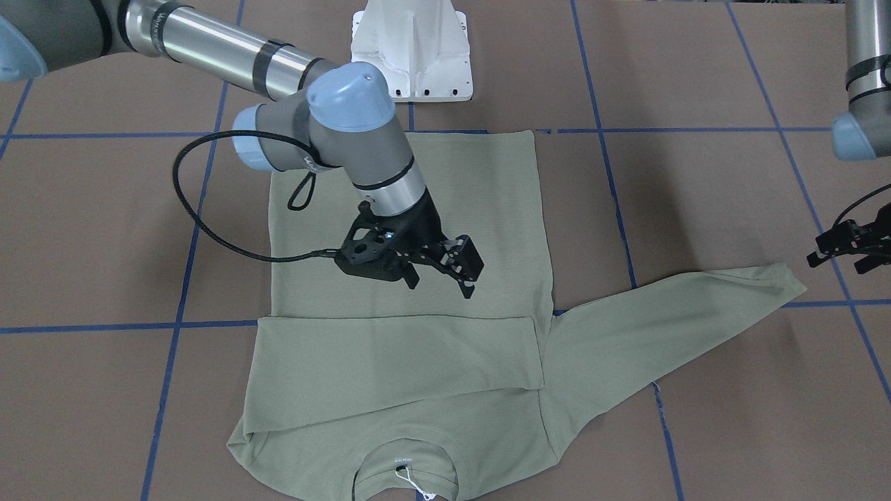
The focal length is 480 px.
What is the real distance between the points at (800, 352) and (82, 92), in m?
1.486
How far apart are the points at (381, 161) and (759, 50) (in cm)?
110.8
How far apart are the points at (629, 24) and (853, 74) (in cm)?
54.8
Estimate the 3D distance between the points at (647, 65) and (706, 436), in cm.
81.0
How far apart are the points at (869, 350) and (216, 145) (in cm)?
127.2
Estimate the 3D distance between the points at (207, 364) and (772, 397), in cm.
93.9
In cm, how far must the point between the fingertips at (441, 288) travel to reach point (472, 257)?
10.3
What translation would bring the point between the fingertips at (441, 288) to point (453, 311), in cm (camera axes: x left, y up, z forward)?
-1.9, -5.1, 15.9
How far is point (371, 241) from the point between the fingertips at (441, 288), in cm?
17.7
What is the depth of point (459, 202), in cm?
92.8
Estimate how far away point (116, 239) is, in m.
0.869
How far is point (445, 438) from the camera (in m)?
0.749
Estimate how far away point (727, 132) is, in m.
1.031
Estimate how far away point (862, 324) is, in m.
0.863
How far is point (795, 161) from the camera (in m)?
1.011
